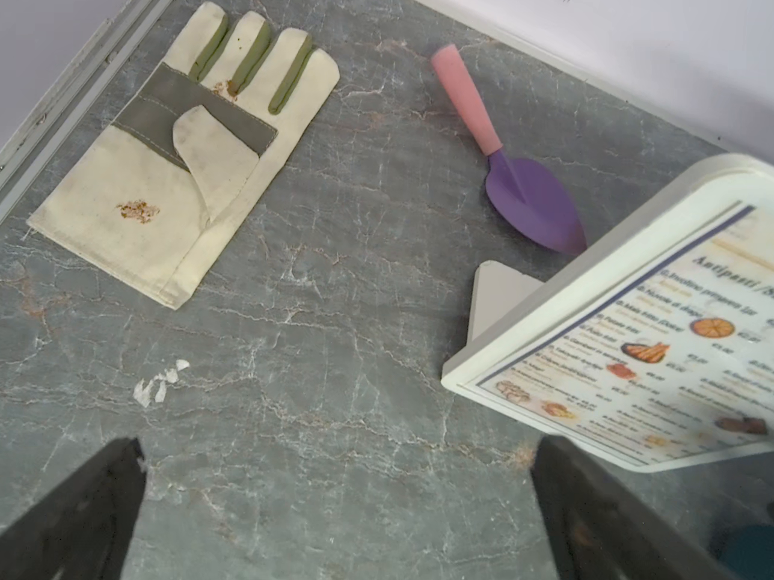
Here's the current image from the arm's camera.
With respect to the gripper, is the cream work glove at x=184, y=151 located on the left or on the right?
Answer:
I'd say left.
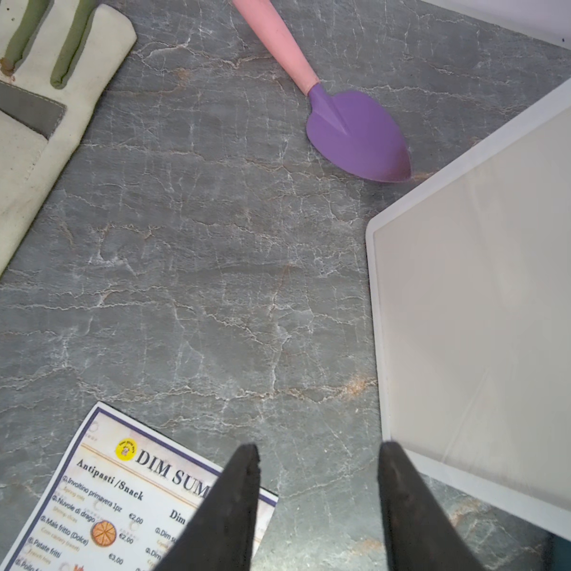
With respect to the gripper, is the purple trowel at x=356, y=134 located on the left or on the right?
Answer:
I'd say right.
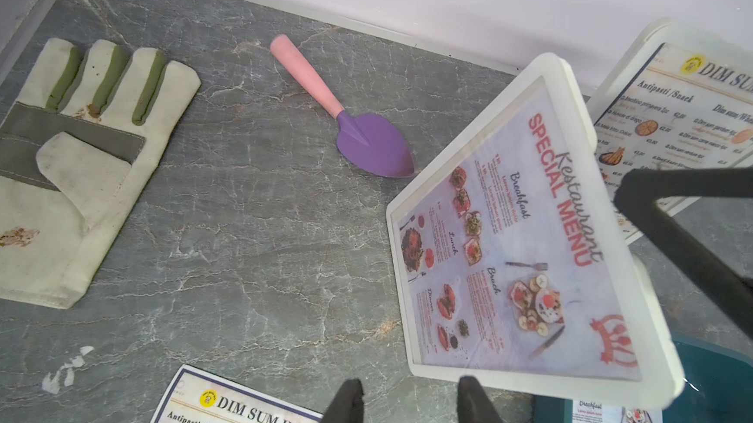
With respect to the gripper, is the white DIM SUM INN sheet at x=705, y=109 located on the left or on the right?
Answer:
I'd say right.
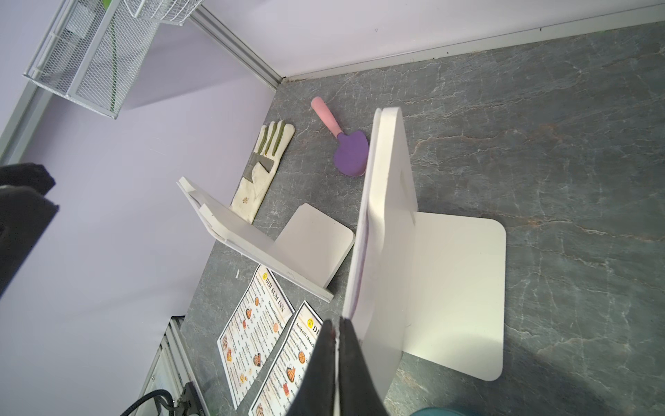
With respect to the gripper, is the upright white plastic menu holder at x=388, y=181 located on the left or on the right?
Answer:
I'd say right.
